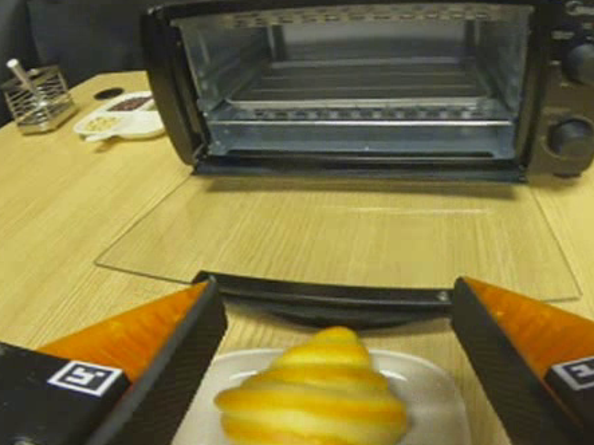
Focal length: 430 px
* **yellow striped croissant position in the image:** (310, 421)
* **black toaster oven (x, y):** (393, 82)
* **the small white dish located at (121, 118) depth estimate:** 55.5 centimetres
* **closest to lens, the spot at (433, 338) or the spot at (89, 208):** the spot at (433, 338)
